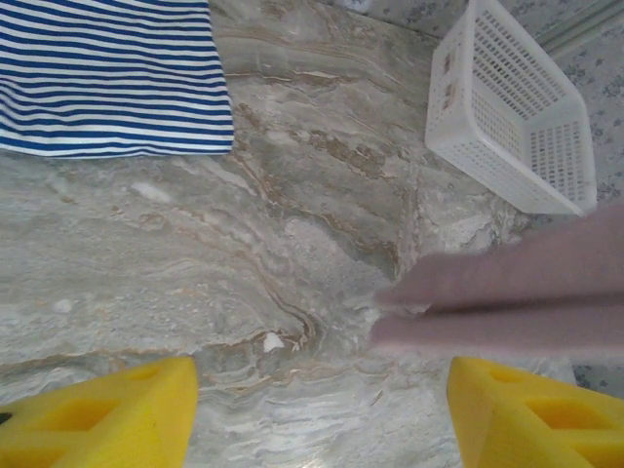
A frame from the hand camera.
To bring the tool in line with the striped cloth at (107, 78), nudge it left.
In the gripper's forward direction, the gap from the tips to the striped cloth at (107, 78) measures 0.263 metres.
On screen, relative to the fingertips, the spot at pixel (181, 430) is lower.
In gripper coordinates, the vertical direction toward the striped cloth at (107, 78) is up.
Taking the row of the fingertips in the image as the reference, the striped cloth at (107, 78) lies above it.
